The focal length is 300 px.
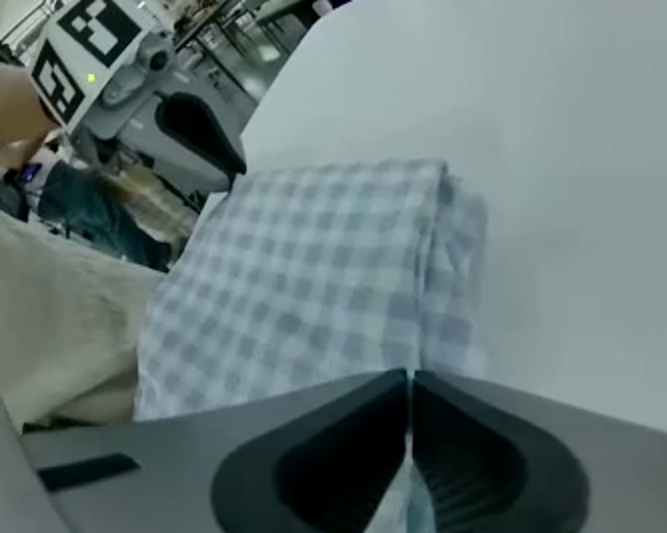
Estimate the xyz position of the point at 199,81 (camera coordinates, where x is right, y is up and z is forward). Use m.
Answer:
(-0.133, 0.164, 0.250)

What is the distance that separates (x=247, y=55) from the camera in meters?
3.246

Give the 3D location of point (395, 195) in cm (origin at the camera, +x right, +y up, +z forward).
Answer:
(3.5, 4.2, 17.0)

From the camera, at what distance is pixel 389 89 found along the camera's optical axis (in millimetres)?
250

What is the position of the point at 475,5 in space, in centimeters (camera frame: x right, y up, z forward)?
(14.3, 29.3, 23.6)

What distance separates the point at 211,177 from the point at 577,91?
29.4 centimetres

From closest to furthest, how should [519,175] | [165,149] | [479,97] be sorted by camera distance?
[519,175]
[479,97]
[165,149]

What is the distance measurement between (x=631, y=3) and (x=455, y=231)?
29.4 centimetres

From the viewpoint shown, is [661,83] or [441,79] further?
[441,79]

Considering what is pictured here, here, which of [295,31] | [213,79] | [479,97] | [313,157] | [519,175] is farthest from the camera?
[213,79]

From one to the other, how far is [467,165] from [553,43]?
0.485 ft

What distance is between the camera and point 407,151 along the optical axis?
0.673ft

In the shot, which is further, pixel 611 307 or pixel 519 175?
pixel 519 175

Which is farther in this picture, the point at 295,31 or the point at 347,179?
the point at 295,31

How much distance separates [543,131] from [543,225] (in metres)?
0.070

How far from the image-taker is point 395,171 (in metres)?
0.177

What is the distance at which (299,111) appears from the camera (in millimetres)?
327

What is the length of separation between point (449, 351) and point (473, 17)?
32.9 centimetres

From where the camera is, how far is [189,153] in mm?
241

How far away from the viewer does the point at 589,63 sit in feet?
0.451

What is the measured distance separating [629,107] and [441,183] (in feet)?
0.454

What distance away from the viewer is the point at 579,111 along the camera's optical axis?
0.440 feet

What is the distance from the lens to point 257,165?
325 millimetres
